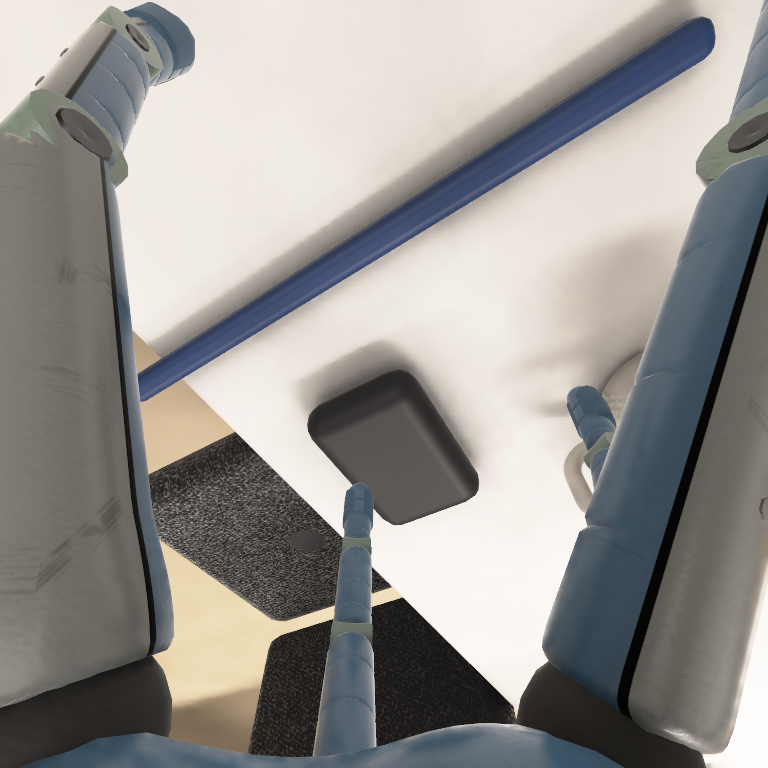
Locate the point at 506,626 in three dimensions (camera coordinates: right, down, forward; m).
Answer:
(0.129, 0.256, 0.460)

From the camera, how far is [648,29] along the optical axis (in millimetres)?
181

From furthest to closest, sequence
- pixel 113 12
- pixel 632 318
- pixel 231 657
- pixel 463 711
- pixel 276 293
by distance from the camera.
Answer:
1. pixel 231 657
2. pixel 463 711
3. pixel 632 318
4. pixel 276 293
5. pixel 113 12

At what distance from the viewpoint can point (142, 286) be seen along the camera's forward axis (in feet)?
0.803

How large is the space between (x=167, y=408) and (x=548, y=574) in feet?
3.788

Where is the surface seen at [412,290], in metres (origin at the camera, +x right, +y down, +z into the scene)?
(0.016, -0.053, 0.247)

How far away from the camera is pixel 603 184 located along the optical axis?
215 mm

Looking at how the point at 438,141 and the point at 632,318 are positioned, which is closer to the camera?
the point at 438,141

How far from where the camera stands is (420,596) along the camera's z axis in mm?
427

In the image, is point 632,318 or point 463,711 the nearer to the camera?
point 632,318

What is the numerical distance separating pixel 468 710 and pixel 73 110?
0.735 meters

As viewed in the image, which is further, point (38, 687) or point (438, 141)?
point (438, 141)

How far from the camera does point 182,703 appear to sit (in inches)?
96.16

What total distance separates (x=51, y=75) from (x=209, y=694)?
3.024m

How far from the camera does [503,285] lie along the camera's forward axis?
24.5 cm

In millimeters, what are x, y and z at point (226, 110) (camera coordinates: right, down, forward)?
(-71, -124, 197)

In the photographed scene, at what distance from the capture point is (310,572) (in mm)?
785

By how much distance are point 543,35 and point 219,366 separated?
0.775 ft

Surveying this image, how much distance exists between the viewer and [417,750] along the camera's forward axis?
3.1cm

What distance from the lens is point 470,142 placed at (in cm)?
20.5

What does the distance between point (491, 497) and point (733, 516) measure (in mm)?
323

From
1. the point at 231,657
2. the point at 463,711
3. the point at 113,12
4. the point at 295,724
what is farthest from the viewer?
the point at 231,657
